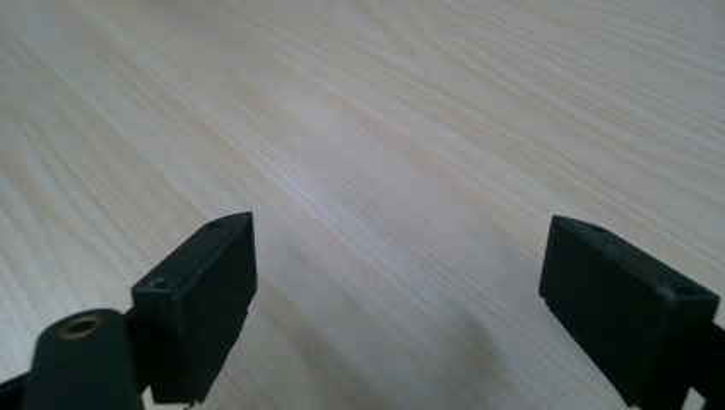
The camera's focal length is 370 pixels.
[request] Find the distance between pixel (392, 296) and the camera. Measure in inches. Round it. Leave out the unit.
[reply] 5
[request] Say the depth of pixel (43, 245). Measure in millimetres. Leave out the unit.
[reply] 128
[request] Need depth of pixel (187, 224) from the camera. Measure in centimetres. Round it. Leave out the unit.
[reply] 13
